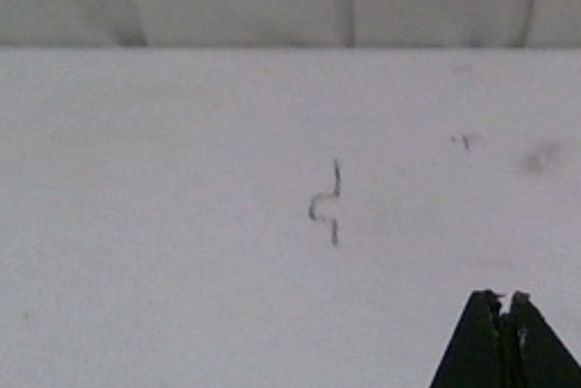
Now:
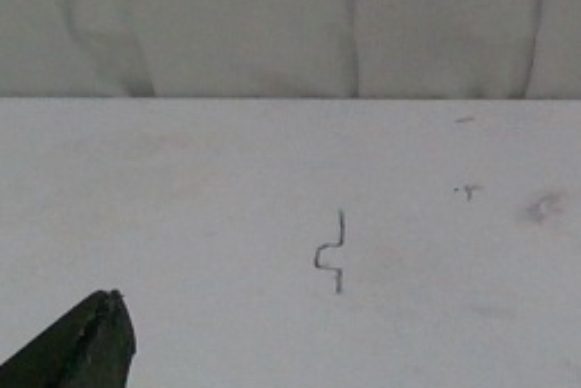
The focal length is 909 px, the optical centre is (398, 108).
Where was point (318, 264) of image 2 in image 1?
[313, 215]
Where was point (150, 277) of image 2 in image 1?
[142, 230]
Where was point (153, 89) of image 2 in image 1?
[144, 37]
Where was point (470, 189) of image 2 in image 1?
[468, 139]
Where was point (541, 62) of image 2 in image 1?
[540, 9]
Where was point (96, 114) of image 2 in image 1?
[86, 64]
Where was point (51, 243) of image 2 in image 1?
[41, 195]
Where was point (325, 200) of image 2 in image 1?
[320, 151]
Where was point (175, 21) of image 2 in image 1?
out of view
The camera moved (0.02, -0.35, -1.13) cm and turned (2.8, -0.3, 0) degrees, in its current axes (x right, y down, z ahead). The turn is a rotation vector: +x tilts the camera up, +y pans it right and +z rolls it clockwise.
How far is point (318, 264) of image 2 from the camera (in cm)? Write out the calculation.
Same point in image 1: (313, 215)
Lens distortion: small
With the camera's turn undone = (313, 215) rotated by (-2.8, 0.3, 0) degrees = (317, 260)
Shift in y = 260 - 264 = -4 px, too small to triangulate
Estimated depth ≈ 49.3 cm
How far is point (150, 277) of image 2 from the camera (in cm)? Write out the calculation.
Same point in image 1: (142, 230)
Lens distortion: small
With the camera's turn undone = (142, 230) rotated by (-2.8, 0.3, 0) degrees = (145, 275)
Shift in x = 145 - 150 = -5 px, too small to triangulate
Estimated depth ≈ 48.4 cm
